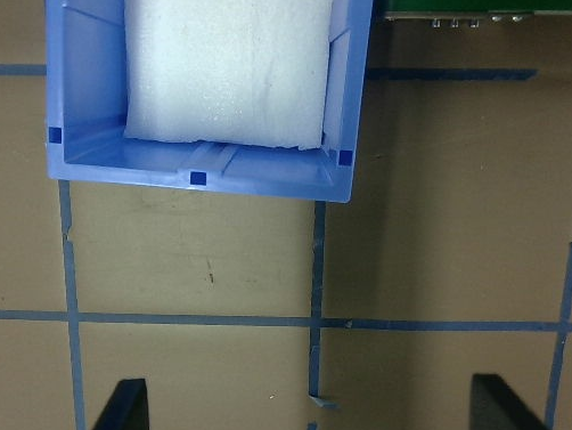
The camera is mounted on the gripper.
How much distance separates the camera from the point at (530, 127)? (Unit: cm)
roughly 47.7cm
The point at (530, 127) from the point at (493, 226), distance? (Unit: cm)
roughly 9.5cm
What's the additional depth of the point at (357, 228) compared with the point at (144, 32)? (Unit: cm)
roughly 7.9cm
